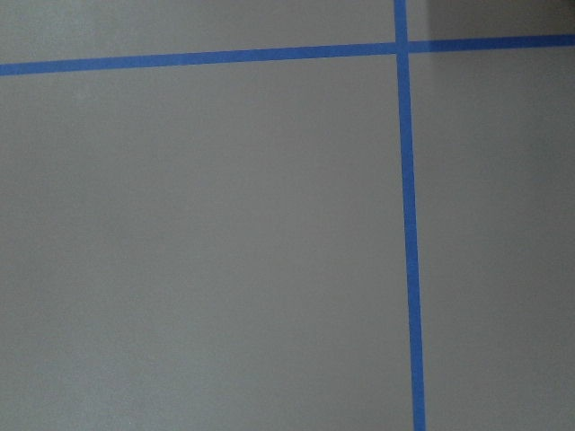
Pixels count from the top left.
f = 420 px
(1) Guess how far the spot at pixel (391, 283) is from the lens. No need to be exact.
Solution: Roughly 35 cm.
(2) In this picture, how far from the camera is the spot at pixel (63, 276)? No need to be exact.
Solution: Roughly 36 cm.
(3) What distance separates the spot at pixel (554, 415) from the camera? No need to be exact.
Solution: Roughly 34 cm.
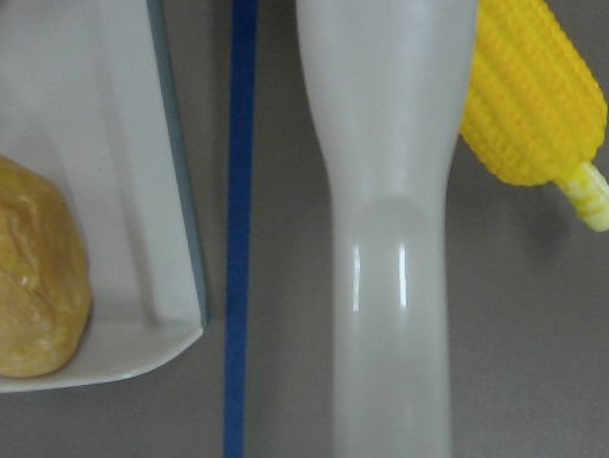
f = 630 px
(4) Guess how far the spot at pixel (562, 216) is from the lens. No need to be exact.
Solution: Roughly 27 cm.
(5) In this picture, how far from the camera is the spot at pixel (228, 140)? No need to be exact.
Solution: Roughly 27 cm.
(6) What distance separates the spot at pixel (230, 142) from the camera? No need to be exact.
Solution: Roughly 27 cm.
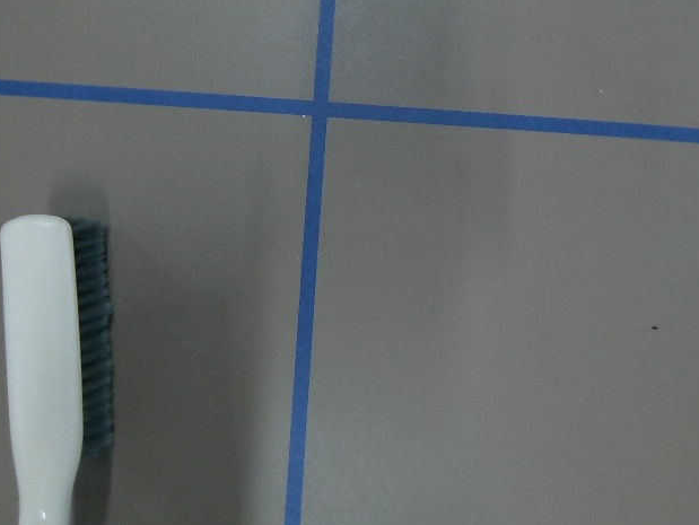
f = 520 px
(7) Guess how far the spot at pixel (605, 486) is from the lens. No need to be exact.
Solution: Roughly 34 cm.
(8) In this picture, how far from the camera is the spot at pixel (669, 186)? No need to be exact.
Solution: Roughly 35 cm.
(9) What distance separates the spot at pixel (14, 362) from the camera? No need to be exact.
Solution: Roughly 28 cm.
